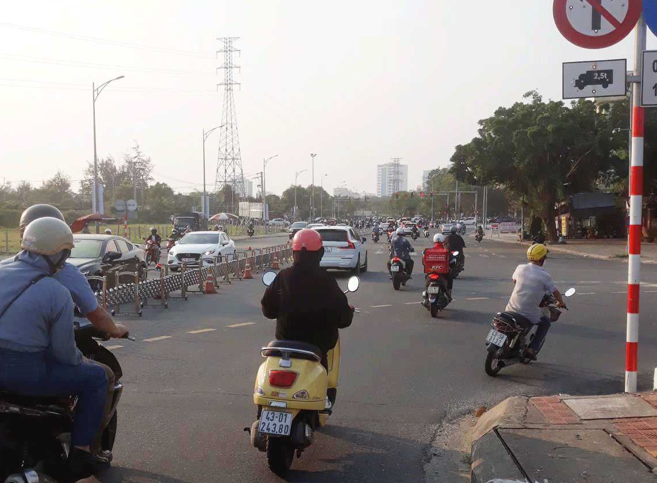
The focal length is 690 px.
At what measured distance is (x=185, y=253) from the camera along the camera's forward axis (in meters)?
22.6

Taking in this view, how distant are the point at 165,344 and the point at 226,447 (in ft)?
15.8

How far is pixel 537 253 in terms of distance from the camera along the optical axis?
28.0ft

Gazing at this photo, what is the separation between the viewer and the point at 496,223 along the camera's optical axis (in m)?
73.2

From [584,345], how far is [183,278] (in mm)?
9441

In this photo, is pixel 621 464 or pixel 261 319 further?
pixel 261 319

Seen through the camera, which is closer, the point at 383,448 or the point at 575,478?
the point at 575,478

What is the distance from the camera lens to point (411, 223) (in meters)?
55.3

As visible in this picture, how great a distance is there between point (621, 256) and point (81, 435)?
3388 centimetres

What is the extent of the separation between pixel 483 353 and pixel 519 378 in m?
1.45

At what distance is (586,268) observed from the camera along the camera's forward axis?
1021 inches

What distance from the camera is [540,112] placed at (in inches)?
1930

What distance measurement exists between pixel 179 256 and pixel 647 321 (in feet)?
48.5

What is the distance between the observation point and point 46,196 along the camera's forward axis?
243ft

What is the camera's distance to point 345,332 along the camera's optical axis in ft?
36.8

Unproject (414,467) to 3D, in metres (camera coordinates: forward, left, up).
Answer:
(5.13, -0.64, -1.69)

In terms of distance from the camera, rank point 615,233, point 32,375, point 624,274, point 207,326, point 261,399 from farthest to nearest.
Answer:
point 615,233, point 624,274, point 207,326, point 261,399, point 32,375

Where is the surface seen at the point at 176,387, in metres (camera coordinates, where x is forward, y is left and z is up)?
(7.41, 1.64, -1.58)

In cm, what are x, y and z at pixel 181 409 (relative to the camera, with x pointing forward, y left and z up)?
(656, 141, -161)

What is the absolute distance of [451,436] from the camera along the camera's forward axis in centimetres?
597

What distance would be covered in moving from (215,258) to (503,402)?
1565 cm

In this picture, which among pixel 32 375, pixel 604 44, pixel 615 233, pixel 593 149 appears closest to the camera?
pixel 32 375
